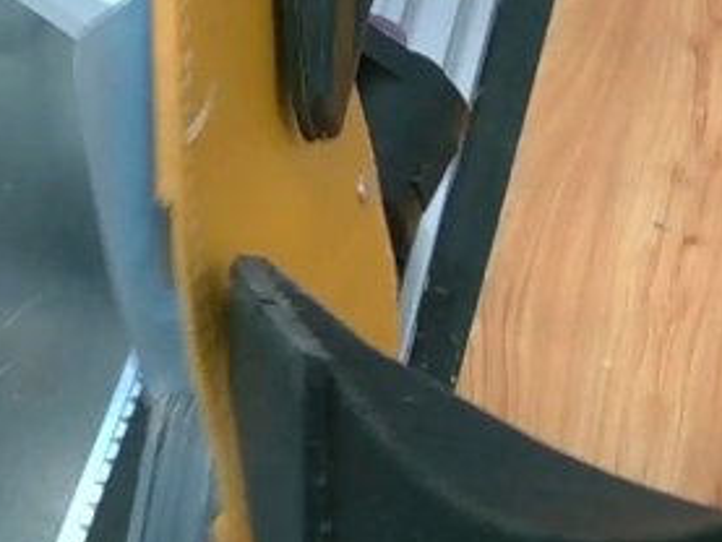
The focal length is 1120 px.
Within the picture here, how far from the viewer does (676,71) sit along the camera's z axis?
64.9 centimetres

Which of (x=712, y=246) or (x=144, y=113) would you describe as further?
(x=712, y=246)

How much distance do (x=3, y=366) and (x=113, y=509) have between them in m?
0.095

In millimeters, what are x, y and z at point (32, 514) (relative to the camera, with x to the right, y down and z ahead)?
(-154, 116, 523)

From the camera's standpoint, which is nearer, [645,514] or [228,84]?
[645,514]

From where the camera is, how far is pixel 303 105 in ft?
0.559

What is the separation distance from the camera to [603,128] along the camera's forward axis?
0.632m

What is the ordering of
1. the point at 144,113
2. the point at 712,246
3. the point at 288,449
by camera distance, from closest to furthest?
the point at 288,449 < the point at 144,113 < the point at 712,246

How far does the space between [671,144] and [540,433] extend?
0.176m

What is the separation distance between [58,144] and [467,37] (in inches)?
9.53

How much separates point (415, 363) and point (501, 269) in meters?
0.064

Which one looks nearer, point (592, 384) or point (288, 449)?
point (288, 449)

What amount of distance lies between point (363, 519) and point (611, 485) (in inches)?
0.66

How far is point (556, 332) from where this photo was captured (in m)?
0.575

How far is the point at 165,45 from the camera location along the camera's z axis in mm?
134

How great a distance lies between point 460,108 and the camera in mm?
496

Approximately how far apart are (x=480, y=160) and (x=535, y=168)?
28mm

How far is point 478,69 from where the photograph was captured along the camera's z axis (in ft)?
2.159

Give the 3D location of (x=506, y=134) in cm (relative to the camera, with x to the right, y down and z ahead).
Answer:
(7.5, -7.5, 63.8)

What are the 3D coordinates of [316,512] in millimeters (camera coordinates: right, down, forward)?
(-4, 20, 100)

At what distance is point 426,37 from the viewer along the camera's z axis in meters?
0.664

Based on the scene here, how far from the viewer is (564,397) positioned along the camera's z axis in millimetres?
560

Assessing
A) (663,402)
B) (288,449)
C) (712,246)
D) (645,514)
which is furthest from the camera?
(712,246)
